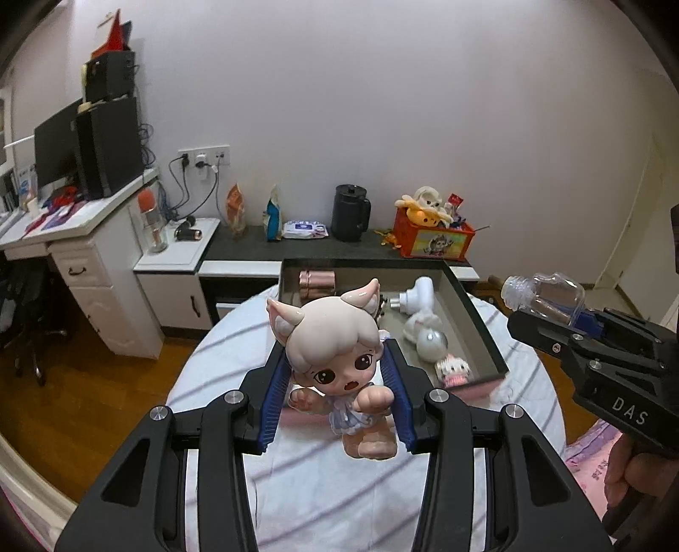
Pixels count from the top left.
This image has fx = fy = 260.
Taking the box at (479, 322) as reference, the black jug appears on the left side in the photo.
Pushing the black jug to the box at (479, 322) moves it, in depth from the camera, closer
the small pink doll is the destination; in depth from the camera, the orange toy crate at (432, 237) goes closer
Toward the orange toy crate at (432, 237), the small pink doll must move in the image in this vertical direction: up.
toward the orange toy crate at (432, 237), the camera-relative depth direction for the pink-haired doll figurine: farther
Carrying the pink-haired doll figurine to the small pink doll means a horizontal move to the right in the frame.
